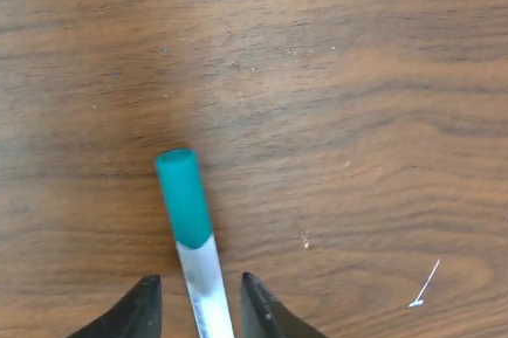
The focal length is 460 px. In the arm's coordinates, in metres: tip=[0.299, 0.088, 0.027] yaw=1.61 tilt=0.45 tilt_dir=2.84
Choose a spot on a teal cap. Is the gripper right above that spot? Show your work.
Teal cap: at (186, 197)
Spot straight below the gripper: (195, 271)
Offset right in the picture: about -0.003 m
Offset up in the picture: about 0.027 m
Picture right, in the arm's axes = (cos(yaw), sin(yaw)) = (cos(1.61), sin(1.61)) = (-0.039, 0.999)
Picture up, in the arm's axes = (-sin(yaw), cos(yaw)) = (-0.999, -0.039)
Move = offset right * picture right + offset up * picture up = -0.003 * (-0.039, 0.999) + 0.027 * (-0.999, -0.039) = (-0.027, -0.004) m
New position = tip + move = (0.299, 0.088) + (-0.027, -0.004) = (0.272, 0.084) m
Length of the move = sqrt((-0.027)^2 + (-0.004)^2) = 0.027 m
Lined up (within 0.02 m)? 0.027 >= 0.02, so no
